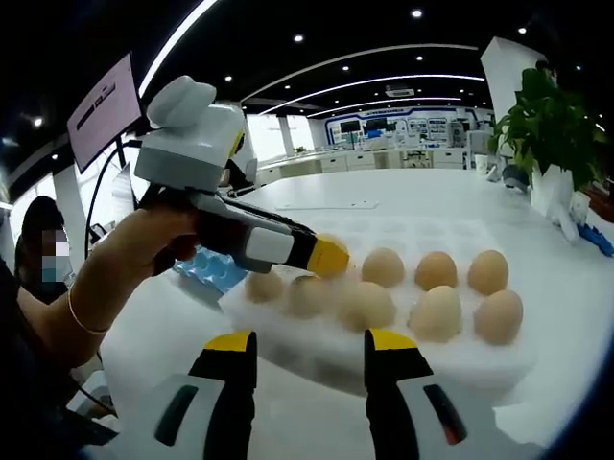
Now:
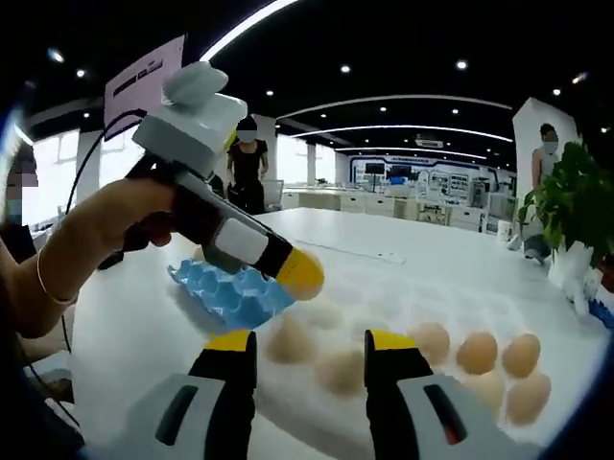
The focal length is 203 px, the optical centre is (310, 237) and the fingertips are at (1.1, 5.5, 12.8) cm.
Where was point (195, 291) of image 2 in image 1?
[205, 278]
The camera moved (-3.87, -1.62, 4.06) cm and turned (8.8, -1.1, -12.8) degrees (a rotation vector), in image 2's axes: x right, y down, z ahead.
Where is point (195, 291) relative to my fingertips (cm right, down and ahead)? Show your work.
In image 1: (205, 278)
Lens distortion: too large to triangulate
Estimated depth ≈ 22.1 cm
Right of the camera ≈ -14.6 cm
Down from the camera ≈ 6.9 cm
From the fingertips = (right, down, depth) - fingertips = (-14.6, 6.9, 22.1) - (1.1, 5.5, 12.8) = (-15.7, 1.4, 9.3) cm
If I closed now, would that point be between the fingertips? no
